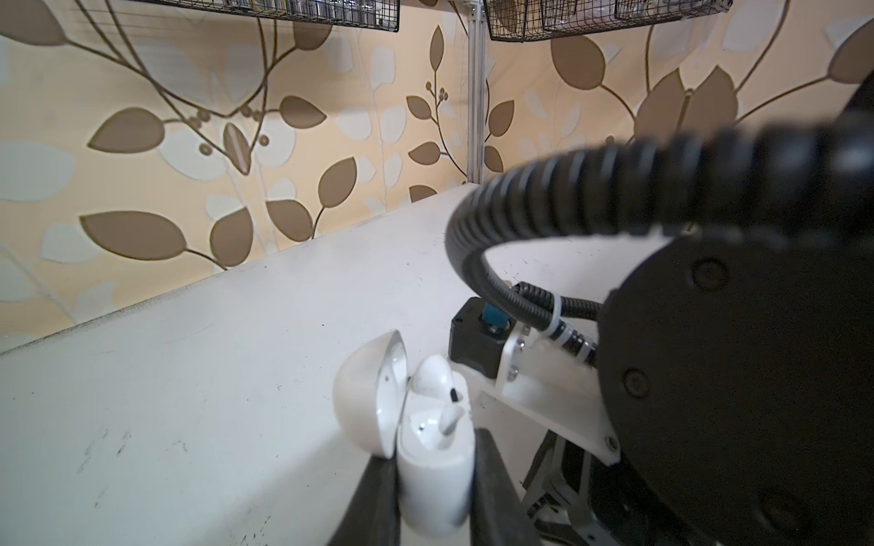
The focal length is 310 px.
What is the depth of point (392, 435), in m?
0.078
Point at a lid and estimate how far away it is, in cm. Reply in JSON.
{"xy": [371, 374], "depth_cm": 8.2}
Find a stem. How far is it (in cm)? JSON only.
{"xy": [772, 42], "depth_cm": 46.1}
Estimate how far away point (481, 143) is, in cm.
89.1
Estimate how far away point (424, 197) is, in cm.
83.6
